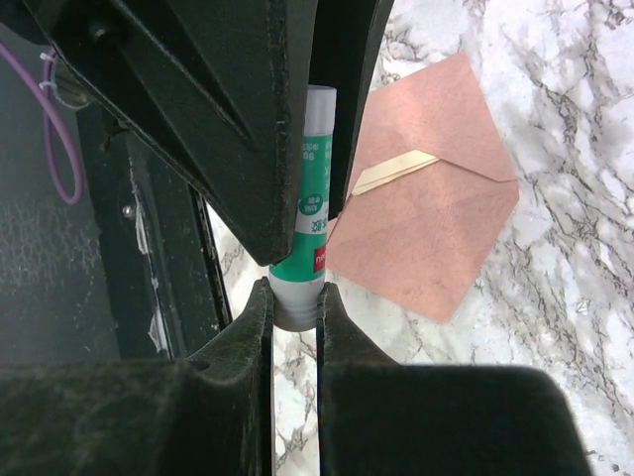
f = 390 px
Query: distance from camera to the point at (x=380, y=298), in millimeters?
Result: 314 millimeters
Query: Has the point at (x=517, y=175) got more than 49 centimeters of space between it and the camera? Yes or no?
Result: no
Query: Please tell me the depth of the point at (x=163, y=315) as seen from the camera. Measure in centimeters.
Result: 38.2 centimeters
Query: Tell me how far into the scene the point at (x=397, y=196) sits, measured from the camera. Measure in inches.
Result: 12.2 inches
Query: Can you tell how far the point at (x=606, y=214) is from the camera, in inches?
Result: 10.4 inches
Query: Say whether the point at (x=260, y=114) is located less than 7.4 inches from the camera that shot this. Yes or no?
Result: yes
